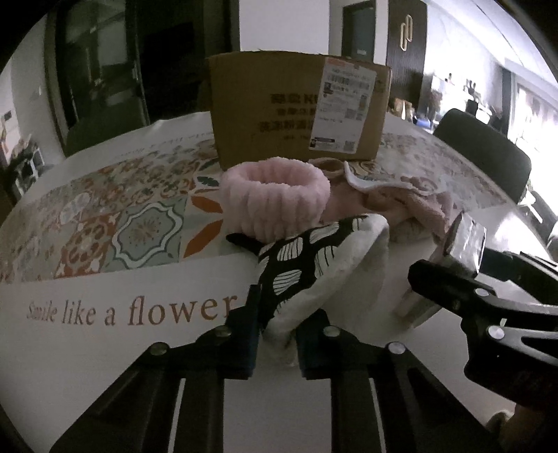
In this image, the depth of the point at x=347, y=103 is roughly 8.7 inches.
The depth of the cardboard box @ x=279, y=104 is 8.3 inches.
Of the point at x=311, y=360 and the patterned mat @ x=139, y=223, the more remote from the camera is the patterned mat @ x=139, y=223.
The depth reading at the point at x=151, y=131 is 18.6 inches.
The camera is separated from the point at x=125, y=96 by 40.3 inches.
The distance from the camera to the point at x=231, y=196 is 6.0 inches.
